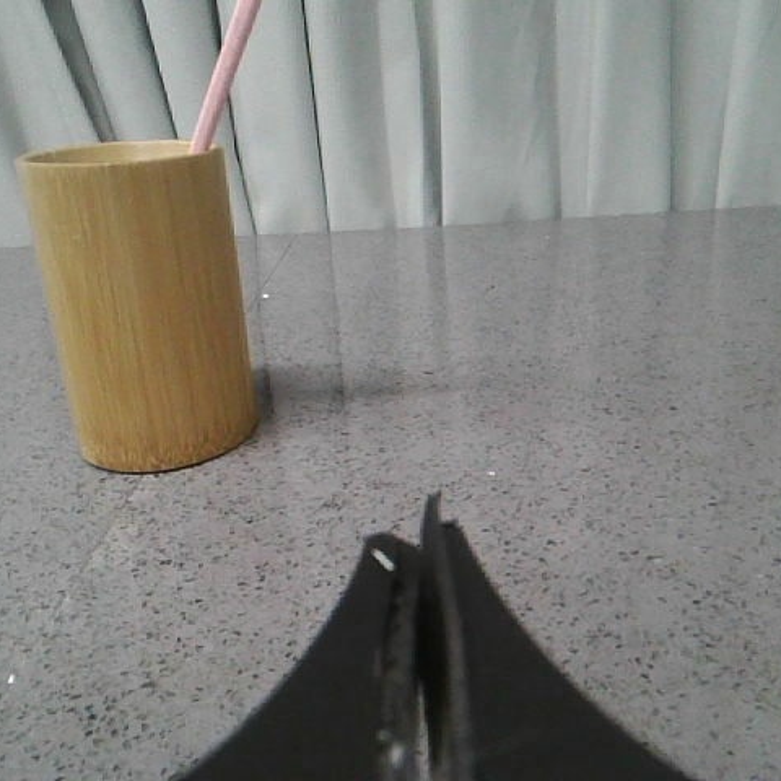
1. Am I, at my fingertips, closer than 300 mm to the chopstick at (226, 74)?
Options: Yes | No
Yes
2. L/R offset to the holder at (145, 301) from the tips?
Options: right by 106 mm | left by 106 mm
left by 106 mm
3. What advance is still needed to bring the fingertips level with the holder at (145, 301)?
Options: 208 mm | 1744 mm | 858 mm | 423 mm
208 mm
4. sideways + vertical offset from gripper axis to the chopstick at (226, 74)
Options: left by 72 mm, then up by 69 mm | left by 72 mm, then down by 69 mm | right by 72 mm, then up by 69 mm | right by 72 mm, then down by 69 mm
left by 72 mm, then up by 69 mm
